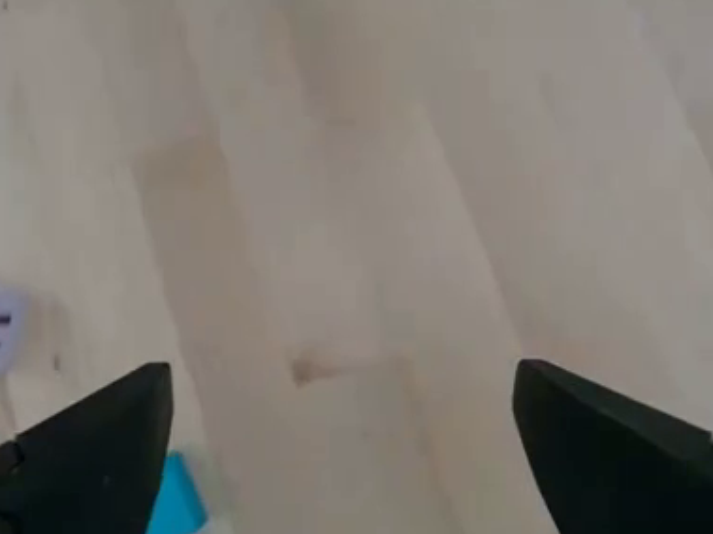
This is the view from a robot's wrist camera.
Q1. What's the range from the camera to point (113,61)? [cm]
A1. About 30.2 centimeters

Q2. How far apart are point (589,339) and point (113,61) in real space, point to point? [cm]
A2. About 25.9 centimeters

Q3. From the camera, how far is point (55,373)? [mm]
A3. About 282 millimeters

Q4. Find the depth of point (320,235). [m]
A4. About 0.275 meters

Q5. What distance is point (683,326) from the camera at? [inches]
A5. About 9.9 inches

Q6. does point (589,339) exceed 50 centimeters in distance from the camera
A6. No

